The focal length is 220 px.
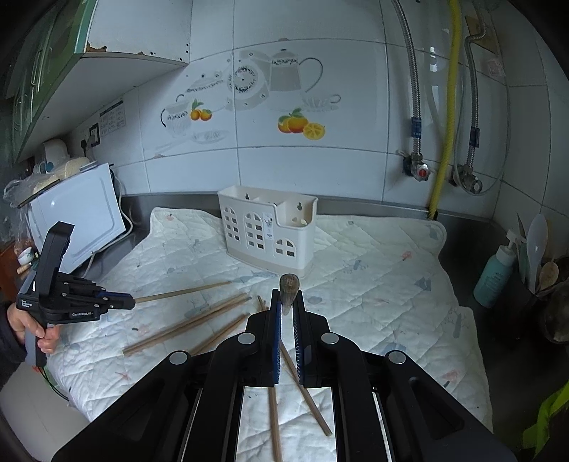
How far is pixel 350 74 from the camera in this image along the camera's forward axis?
32.7cm

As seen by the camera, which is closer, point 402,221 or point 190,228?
point 402,221

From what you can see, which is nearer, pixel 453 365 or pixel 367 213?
pixel 453 365

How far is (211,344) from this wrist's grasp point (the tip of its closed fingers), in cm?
21.1

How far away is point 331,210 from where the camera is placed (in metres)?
0.463

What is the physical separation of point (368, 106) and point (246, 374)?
463 mm

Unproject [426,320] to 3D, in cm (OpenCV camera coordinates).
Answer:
(23.2, 12.7, 28.5)

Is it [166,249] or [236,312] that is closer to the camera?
[236,312]

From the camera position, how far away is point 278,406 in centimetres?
19.9

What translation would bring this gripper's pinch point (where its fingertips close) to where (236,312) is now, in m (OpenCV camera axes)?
(-0.077, 0.077, 0.204)

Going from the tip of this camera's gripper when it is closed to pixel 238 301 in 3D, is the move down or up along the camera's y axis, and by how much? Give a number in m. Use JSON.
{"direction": "down", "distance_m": 0.064}

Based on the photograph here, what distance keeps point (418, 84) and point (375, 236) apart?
1.099 ft

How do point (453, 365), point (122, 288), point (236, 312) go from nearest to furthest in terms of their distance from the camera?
1. point (453, 365)
2. point (236, 312)
3. point (122, 288)

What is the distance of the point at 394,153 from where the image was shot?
386 mm

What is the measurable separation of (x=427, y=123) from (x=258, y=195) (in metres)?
0.391

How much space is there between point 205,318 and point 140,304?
0.143m

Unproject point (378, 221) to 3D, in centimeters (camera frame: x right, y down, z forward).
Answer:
(20.0, -4.3, 43.0)

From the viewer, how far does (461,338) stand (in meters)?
0.233

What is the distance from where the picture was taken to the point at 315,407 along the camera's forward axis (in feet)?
0.636

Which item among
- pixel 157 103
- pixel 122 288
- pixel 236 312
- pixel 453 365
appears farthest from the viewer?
pixel 157 103

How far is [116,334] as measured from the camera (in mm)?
268

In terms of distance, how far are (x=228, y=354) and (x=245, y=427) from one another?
8.07 inches

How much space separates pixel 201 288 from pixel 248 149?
315mm

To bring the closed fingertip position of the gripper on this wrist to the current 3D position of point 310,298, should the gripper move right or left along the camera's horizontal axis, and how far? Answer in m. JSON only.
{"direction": "right", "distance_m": 0.043}

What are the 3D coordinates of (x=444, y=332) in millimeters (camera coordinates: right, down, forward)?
(251, 142, 252)

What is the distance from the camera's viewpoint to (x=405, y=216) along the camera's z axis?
41.8 cm

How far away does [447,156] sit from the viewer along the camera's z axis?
0.329 m
